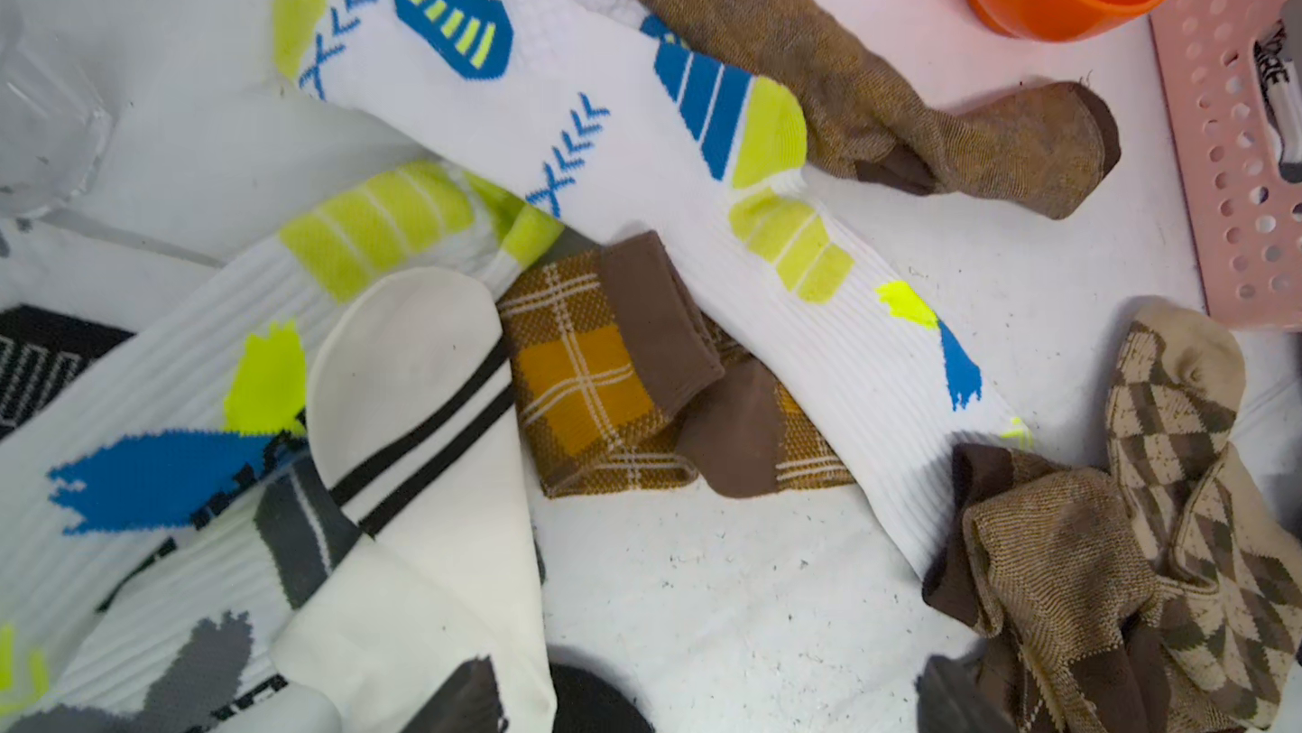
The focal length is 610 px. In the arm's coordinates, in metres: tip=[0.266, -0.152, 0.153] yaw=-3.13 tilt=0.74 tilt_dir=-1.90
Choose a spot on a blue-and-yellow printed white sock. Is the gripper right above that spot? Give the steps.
Blue-and-yellow printed white sock: pixel (615, 127)
Where the gripper would land: (573, 568)
Error right in the image ≈ 0.007 m
Error up in the image ≈ 0.154 m
Image right, in the arm's axes = (cos(yaw), sin(yaw)) = (cos(-3.13), sin(-3.13)) = (-1.000, -0.012)
Image up, in the arm's axes = (-sin(yaw), cos(yaw)) = (0.012, -1.000)
Move = error right × image right + error up × image up = 0.007 × (-1.000, -0.012) + 0.154 × (0.012, -1.000) = (-0.005, -0.154) m
New position = tip + move = (0.266, -0.152) + (-0.005, -0.154) = (0.261, -0.306) m
Distance to move = √((-0.005)² + (-0.154)²) = 0.154 m
Lined up (within 0.02 m)? 0.154 ≥ 0.02, so no
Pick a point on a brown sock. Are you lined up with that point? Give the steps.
Brown sock: pixel (1030, 150)
Where the gripper would land: (573, 568)
Error right in the image ≈ 0.201 m
Error up in the image ≈ 0.172 m
Image right, in the arm's axes = (cos(yaw), sin(yaw)) = (cos(-3.13), sin(-3.13)) = (-1.000, -0.012)
Image up, in the arm's axes = (-sin(yaw), cos(yaw)) = (0.012, -1.000)
Move = error right × image right + error up × image up = 0.201 × (-1.000, -0.012) + 0.172 × (0.012, -1.000) = (-0.199, -0.174) m
New position = tip + move = (0.266, -0.152) + (-0.199, -0.174) = (0.067, -0.326) m
Distance to move = √((-0.199)² + (-0.174)²) = 0.264 m
Lined up (within 0.02 m)? 0.264 ≥ 0.02, so no
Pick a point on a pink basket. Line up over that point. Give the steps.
Pink basket: pixel (1296, 244)
Where the gripper would land: (573, 568)
Error right in the image ≈ 0.334 m
Error up in the image ≈ 0.135 m
Image right, in the arm's axes = (cos(yaw), sin(yaw)) = (cos(-3.13), sin(-3.13)) = (-1.000, -0.012)
Image up, in the arm's axes = (-sin(yaw), cos(yaw)) = (0.012, -1.000)
Move = error right × image right + error up × image up = 0.334 × (-1.000, -0.012) + 0.135 × (0.012, -1.000) = (-0.332, -0.139) m
New position = tip + move = (0.266, -0.152) + (-0.332, -0.139) = (-0.066, -0.291) m
Distance to move = √((-0.332)² + (-0.139)²) = 0.360 m
Lined up before the move (within 0.02 m)? 0.360 ≥ 0.02, so no
